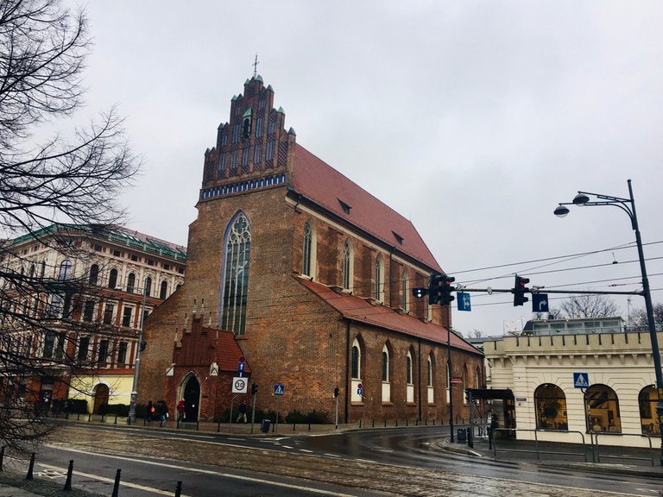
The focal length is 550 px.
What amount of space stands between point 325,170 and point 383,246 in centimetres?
855

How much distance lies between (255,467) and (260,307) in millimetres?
22698

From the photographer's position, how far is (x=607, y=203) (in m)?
18.8

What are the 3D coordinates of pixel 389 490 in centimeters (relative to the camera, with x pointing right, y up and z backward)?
(125, -520, -1189)

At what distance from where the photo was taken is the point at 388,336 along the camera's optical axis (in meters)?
40.7

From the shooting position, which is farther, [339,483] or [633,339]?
[633,339]

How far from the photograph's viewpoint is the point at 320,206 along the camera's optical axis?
40719 millimetres

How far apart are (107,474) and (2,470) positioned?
7.24 feet

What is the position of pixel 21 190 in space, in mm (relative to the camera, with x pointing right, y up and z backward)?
(-4567, 857, -8141)

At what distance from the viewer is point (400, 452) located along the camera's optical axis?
20.5 m

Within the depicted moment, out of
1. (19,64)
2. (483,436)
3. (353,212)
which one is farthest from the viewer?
(353,212)

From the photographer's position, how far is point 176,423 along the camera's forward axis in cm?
3256

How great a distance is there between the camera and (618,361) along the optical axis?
80.7 ft

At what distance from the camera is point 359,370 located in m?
36.7

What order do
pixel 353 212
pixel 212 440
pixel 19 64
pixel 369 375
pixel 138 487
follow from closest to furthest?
pixel 19 64, pixel 138 487, pixel 212 440, pixel 369 375, pixel 353 212

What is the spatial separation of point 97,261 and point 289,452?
11.9 m

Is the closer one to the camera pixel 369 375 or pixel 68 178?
pixel 68 178

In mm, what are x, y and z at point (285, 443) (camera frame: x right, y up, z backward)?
(-1876, -7906, -22469)

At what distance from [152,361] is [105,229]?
1312 inches

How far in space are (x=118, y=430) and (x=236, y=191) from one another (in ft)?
65.0

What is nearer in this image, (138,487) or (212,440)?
(138,487)

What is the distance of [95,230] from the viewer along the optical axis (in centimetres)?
887

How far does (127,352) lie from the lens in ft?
173
